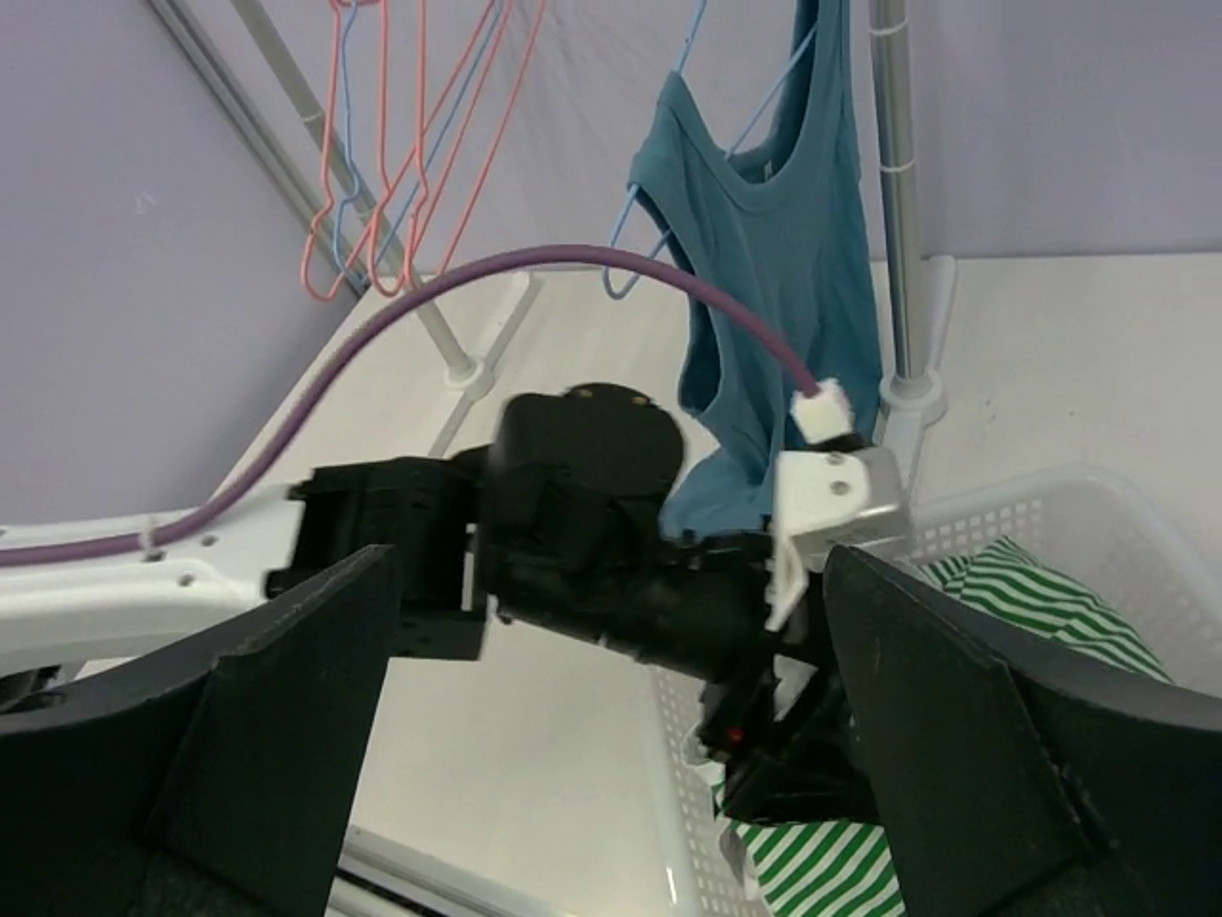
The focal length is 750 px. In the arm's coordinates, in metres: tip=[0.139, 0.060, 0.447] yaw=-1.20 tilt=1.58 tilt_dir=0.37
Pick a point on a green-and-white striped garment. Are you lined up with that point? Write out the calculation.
Green-and-white striped garment: pixel (816, 870)
Spot straight below the gripper: (811, 888)
Error right in the picture ≈ 0.005 m
Error up in the picture ≈ 0.008 m
Picture right, in the arm's axes = (cos(yaw), sin(yaw)) = (cos(-1.20), sin(-1.20)) = (0.362, -0.932)
Picture up, in the arm's axes = (-sin(yaw), cos(yaw)) = (0.932, 0.362)
Move = error right × picture right + error up × picture up = 0.005 × (0.362, -0.932) + 0.008 × (0.932, 0.362) = (0.009, -0.002) m
New position = tip + move = (0.139, 0.060) + (0.009, -0.002) = (0.148, 0.058) m
Length of the move = √(0.009² + (-0.002)²) = 0.009 m
Lined up (within 0.02 m)? 0.009 < 0.02, so yes
